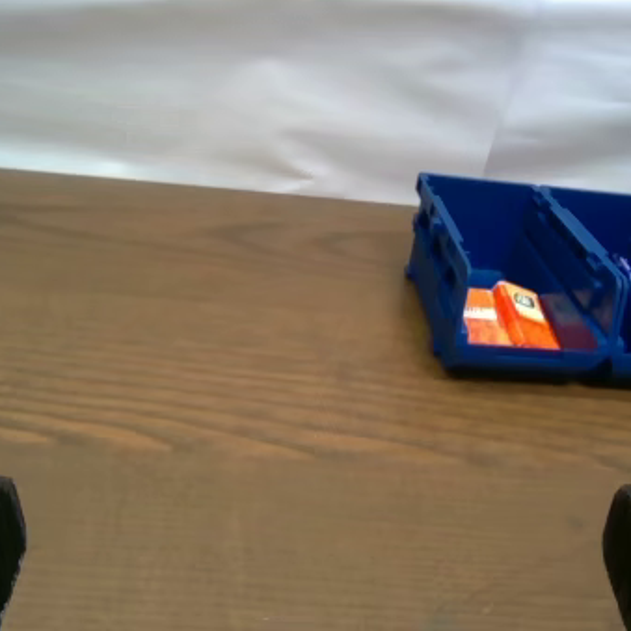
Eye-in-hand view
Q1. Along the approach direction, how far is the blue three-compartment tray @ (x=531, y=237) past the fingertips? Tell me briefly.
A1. It's 37.3 centimetres.

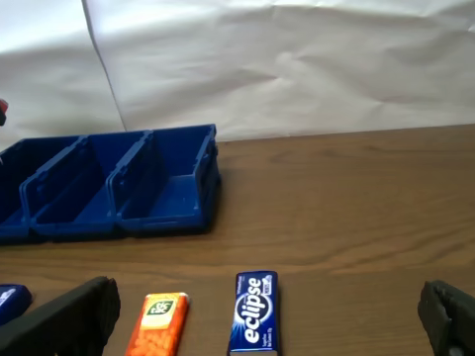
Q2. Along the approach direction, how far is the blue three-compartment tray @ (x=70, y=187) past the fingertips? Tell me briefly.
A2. It's 29.1 centimetres.

